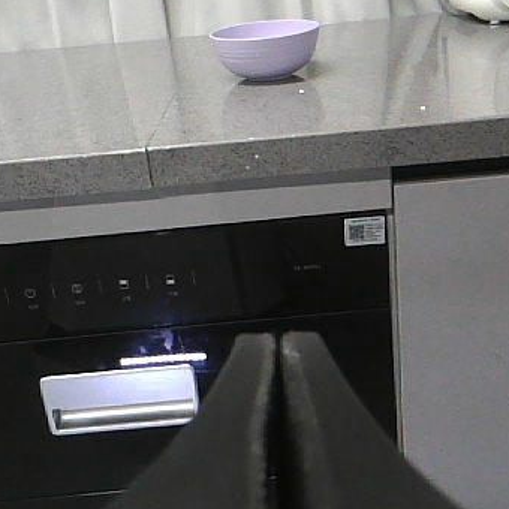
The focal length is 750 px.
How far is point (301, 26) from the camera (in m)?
0.942
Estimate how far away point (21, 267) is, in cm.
74.6
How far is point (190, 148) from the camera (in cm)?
68.4
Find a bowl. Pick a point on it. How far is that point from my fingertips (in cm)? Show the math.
Where the fingertips would meet: pixel (281, 389), depth ≈ 12.0 cm
Bowl: pixel (268, 50), depth ≈ 84.8 cm
Forward = object depth − fingertip depth = 84.8 − 12.0 = 72.8 cm
Right of the fingertips ≈ -1.4 cm
Down from the fingertips ≈ -20.4 cm
Straight-line distance = √(forward² + right² + down²) = √(72.8² + (-1.4)² + (-20.4)²) = 75.6 cm
